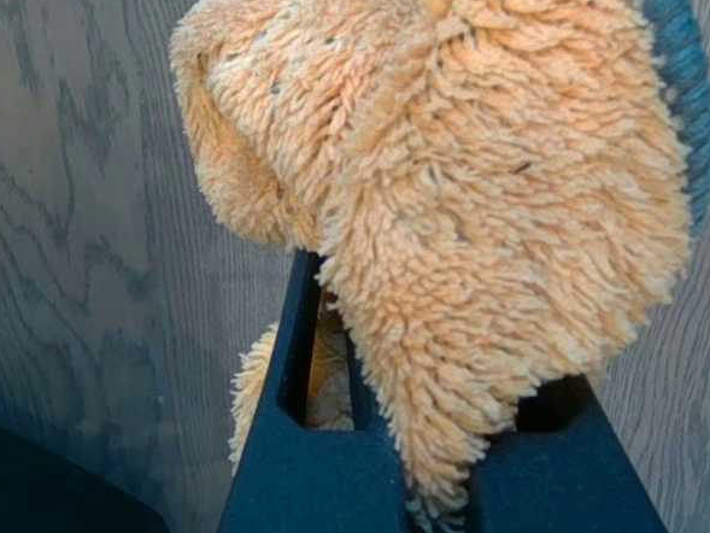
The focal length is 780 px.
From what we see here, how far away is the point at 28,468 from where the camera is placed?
490 millimetres

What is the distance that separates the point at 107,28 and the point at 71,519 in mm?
295

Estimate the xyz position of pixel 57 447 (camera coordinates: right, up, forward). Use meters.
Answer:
(-0.203, -0.123, 0.533)

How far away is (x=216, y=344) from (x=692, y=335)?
0.298 m

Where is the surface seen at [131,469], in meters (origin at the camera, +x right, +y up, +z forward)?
(-0.154, -0.139, 0.543)

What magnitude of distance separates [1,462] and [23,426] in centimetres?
5.2

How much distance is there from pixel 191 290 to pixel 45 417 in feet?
0.481

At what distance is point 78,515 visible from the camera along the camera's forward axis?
493mm

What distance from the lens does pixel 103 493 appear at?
0.529m

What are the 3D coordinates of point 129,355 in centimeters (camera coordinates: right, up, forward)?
(-14.4, -5.5, 49.7)

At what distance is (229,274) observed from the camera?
1.535ft

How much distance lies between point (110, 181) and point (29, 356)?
0.462 ft

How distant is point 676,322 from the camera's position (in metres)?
0.486

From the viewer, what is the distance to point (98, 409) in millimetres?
519

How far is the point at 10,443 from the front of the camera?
49.9 cm

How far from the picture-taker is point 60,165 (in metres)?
0.434

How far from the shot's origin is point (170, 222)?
45.1 cm
